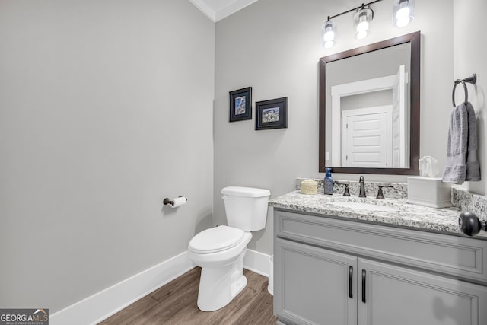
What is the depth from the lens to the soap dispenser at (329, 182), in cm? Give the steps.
Edge pixels: (328, 167), (328, 194)
Real size parallel to the image plane ≈ 20.6 cm
Size in the image = 194 - 167 = 27 px
Focal length ≈ 200 px
Depth = focal length · real size / size in the image = 200 · 20.6 / 27 = 152.6 cm
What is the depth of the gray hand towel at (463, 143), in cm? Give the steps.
Edge pixels: (461, 102), (461, 184)
Real size parallel to the image plane ≈ 38.6 cm
Size in the image = 184 - 102 = 82 px
Depth = focal length · real size / size in the image = 200 · 38.6 / 82 = 94.1 cm
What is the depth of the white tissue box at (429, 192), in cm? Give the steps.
Edge pixels: (407, 190), (451, 194)
Real size parallel to the image plane ≈ 24.0 cm
Size in the image = √((451 - 407)² + (194 - 190)²) = 44 px
Depth = focal length · real size / size in the image = 200 · 24.0 / 44 = 109.1 cm
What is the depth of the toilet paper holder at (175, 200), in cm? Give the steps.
Edge pixels: (162, 203), (187, 199)
Real size parallel to the image plane ≈ 22.1 cm
Size in the image = √((187 - 162)² + (203 - 199)²) = 25 px
Depth = focal length · real size / size in the image = 200 · 22.1 / 25 = 176.8 cm
